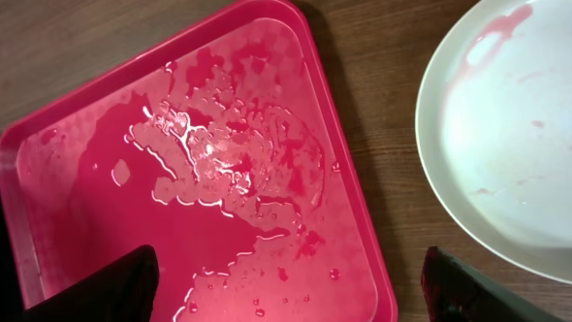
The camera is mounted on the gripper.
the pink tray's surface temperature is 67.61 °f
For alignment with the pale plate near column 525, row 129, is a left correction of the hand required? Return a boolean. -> false
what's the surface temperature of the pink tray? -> 67.61 °f
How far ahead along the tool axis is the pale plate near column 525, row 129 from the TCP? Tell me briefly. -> I'd say 11.9 cm.
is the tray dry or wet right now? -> it's wet, with puddles and drops of liquid on it.
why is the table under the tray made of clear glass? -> it isn't glass, the surface looks like dark brown wood.
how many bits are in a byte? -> eight bits
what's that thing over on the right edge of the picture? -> it's a white plate with some reddish smears on it.
